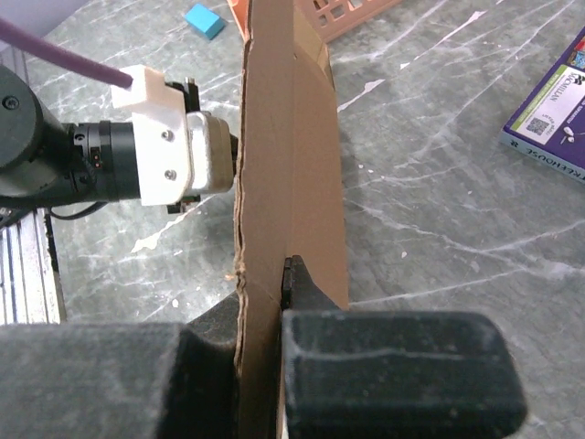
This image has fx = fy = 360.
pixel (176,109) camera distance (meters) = 0.176
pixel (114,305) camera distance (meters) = 0.383
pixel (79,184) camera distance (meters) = 0.238
